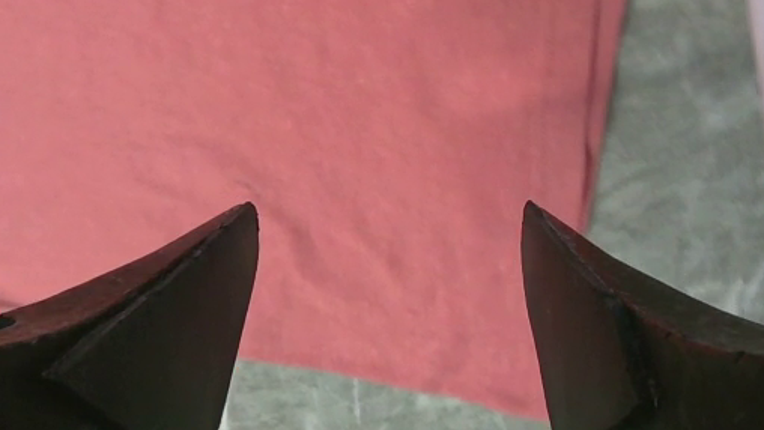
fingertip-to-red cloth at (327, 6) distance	0.121 m.
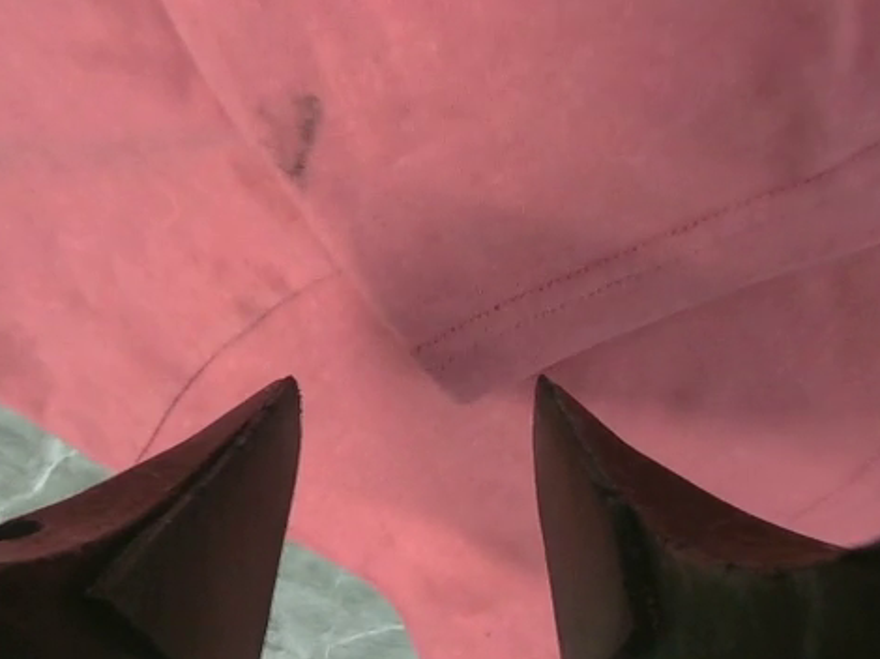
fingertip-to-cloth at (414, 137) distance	0.055 m.
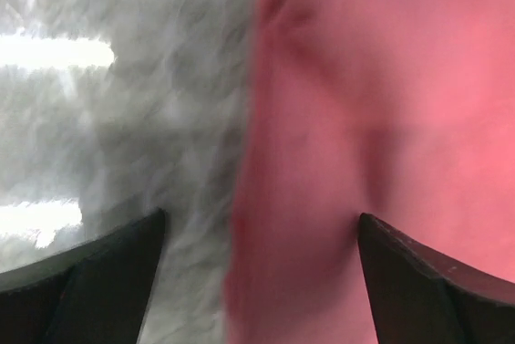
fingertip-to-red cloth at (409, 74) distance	0.086 m.
